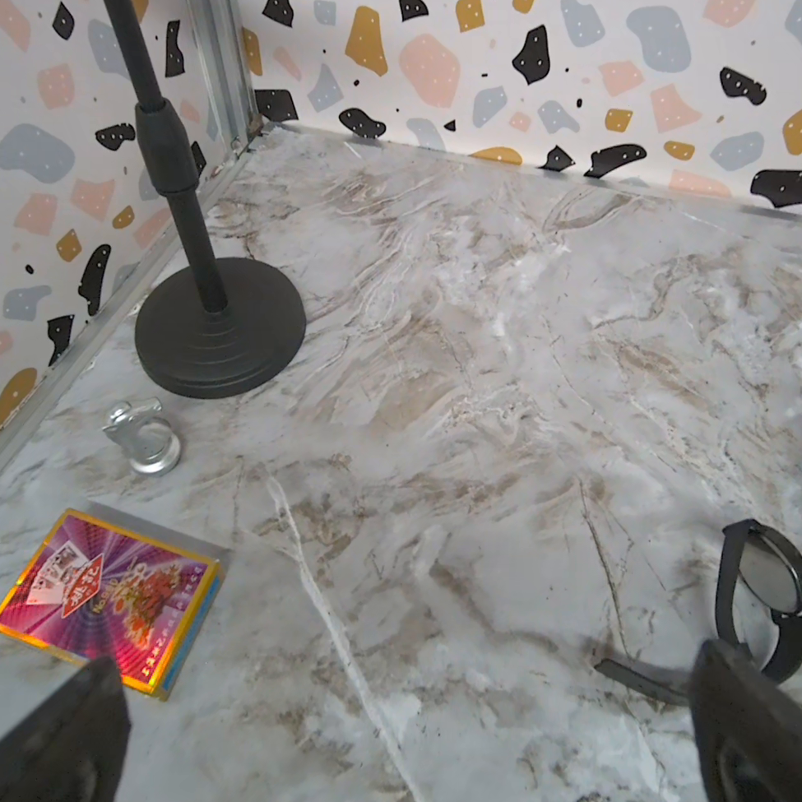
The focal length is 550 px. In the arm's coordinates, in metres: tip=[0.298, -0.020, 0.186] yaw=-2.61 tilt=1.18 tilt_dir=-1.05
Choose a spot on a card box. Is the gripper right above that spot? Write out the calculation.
Card box: at (112, 604)
Where the gripper would land: (386, 793)
Error right in the picture ≈ -0.131 m
Error up in the picture ≈ 0.069 m
Picture right, in the arm's axes = (cos(yaw), sin(yaw)) = (cos(-2.61), sin(-2.61)) = (-0.862, -0.507)
Picture up, in the arm's axes = (-sin(yaw), cos(yaw)) = (0.507, -0.862)
Move = error right * picture right + error up * picture up = -0.131 * (-0.862, -0.507) + 0.069 * (0.507, -0.862) = (0.148, 0.007) m
Target = tip + move = (0.298, -0.020) + (0.148, 0.007) = (0.446, -0.013) m
Distance to move = sqrt(0.148^2 + 0.007^2) = 0.148 m
Lined up (within 0.02 m)? 0.148 >= 0.02, so no
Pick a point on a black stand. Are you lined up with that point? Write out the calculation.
Black stand: at (219, 340)
Where the gripper would land: (386, 793)
Error right in the picture ≈ -0.110 m
Error up in the picture ≈ 0.224 m
Picture right, in the arm's axes = (cos(yaw), sin(yaw)) = (cos(-2.61), sin(-2.61)) = (-0.862, -0.507)
Picture up, in the arm's axes = (-sin(yaw), cos(yaw)) = (0.507, -0.862)
Move = error right * picture right + error up * picture up = -0.110 * (-0.862, -0.507) + 0.224 * (0.507, -0.862) = (0.208, -0.137) m
Target = tip + move = (0.298, -0.020) + (0.208, -0.137) = (0.506, -0.157) m
Distance to move = sqrt(0.208^2 + (-0.137)^2) = 0.249 m
Lined up (within 0.02 m)? 0.249 >= 0.02, so no
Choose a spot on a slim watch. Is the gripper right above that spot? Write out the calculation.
Slim watch: at (766, 595)
Where the gripper would land: (386, 793)
Error right in the picture ≈ 0.185 m
Error up in the picture ≈ 0.071 m
Picture right, in the arm's axes = (cos(yaw), sin(yaw)) = (cos(-2.61), sin(-2.61)) = (-0.862, -0.507)
Picture up, in the arm's axes = (-sin(yaw), cos(yaw)) = (0.507, -0.862)
Move = error right * picture right + error up * picture up = 0.185 * (-0.862, -0.507) + 0.071 * (0.507, -0.862) = (-0.123, -0.155) m
Target = tip + move = (0.298, -0.020) + (-0.123, -0.155) = (0.175, -0.175) m
Distance to move = sqrt((-0.123)^2 + (-0.155)^2) = 0.198 m
Lined up (within 0.02 m)? 0.198 >= 0.02, so no
